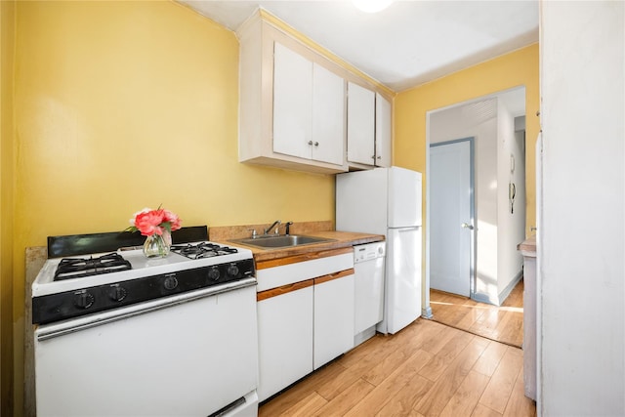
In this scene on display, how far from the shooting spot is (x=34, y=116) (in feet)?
4.01

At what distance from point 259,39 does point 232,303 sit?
1712mm

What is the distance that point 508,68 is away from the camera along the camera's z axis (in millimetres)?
2199

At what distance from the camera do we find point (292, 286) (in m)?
1.51

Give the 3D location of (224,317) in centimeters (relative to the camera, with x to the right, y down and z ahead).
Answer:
(-43, 53, 121)

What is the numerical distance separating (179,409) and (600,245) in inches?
69.2

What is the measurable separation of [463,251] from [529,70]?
2.05m

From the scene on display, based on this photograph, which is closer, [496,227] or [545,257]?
[545,257]

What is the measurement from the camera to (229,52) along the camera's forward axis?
6.22 ft

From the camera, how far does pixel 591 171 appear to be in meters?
0.89

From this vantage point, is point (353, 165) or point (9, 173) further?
point (353, 165)

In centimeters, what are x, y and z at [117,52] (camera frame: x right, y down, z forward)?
(-112, -90, 144)

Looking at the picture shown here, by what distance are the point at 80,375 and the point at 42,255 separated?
727mm

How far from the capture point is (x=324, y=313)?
170cm

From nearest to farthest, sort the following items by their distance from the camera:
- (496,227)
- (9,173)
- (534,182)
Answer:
1. (9,173)
2. (534,182)
3. (496,227)

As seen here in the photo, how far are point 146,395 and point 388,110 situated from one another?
3.02 m

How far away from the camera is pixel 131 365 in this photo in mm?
963

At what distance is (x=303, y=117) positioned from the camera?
6.37 ft

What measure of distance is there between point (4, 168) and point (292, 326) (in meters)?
1.57

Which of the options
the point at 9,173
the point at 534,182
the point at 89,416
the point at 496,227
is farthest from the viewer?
the point at 496,227

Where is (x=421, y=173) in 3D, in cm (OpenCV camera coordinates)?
(118, -38, 272)

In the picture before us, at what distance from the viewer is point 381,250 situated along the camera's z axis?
218 cm

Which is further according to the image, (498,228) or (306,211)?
(498,228)
